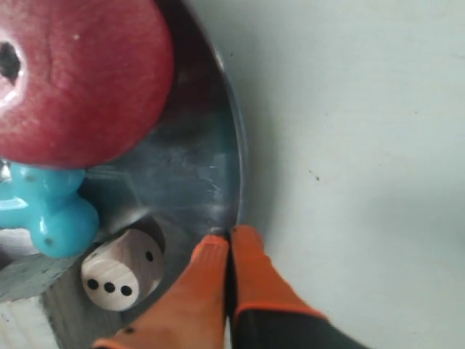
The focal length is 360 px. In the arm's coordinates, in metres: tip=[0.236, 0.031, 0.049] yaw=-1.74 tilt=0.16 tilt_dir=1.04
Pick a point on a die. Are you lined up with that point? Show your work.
Die: pixel (121, 272)
Going straight down, the gripper lands at: (246, 193)
Offset right in the picture ~ -0.052 m
Offset up in the picture ~ -0.031 m
Picture right, in the arm's axes = (cos(yaw), sin(yaw)) = (cos(-1.74), sin(-1.74)) = (-0.168, -0.986)
Picture up, in the arm's axes = (-sin(yaw), cos(yaw)) = (0.986, -0.168)
Move = offset right * picture right + offset up * picture up = -0.052 * (-0.168, -0.986) + (-0.031) * (0.986, -0.168) = (-0.022, 0.056) m
Goal = tip + move = (0.236, 0.031) + (-0.022, 0.056) = (0.214, 0.087) m
Length of the move = sqrt((-0.022)**2 + 0.056**2) = 0.060 m
Lined up (within 0.02 m)? 0.060 >= 0.02, so no
